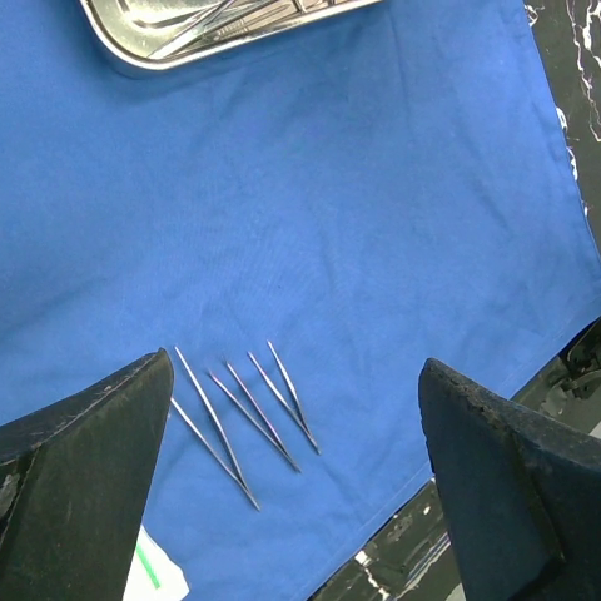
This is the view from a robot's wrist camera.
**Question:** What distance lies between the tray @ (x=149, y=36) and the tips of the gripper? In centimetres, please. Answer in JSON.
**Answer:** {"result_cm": 24.4}

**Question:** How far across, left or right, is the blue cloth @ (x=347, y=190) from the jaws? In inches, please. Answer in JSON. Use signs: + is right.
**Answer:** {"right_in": 1.5}

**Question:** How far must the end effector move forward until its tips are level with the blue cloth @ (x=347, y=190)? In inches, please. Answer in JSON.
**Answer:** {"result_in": 8.6}

